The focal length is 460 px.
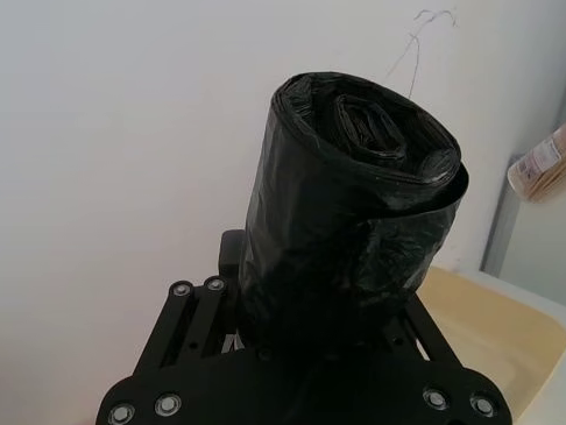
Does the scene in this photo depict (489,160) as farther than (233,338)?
Yes

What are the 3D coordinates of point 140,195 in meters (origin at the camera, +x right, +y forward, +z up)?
(-0.109, 0.348, 0.013)

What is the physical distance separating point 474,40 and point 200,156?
55.3 cm

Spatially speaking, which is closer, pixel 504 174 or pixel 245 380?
pixel 245 380

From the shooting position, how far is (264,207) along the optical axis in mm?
113

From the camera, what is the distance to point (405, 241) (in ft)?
0.340

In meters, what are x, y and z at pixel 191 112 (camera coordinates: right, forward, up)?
(-0.073, 0.363, 0.080)

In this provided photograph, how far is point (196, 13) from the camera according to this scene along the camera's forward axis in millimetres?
340

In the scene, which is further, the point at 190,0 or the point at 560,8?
the point at 560,8

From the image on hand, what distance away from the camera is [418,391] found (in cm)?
11.0

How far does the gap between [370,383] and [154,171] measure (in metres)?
0.279

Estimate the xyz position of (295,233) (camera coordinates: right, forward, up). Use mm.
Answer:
(3, 107, -5)

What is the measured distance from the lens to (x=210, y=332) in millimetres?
139

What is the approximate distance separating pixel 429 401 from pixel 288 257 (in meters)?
0.047

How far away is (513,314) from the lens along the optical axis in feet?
2.150

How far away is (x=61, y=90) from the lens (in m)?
0.281

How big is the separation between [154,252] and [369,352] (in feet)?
0.933

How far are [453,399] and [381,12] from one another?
0.501 m

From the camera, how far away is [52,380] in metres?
0.334

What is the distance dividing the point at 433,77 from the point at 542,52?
0.492m

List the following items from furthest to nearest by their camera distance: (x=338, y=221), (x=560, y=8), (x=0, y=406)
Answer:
1. (x=560, y=8)
2. (x=0, y=406)
3. (x=338, y=221)

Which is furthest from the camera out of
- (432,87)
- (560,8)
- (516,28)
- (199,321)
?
(560,8)

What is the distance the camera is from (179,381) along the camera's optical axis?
0.111 metres
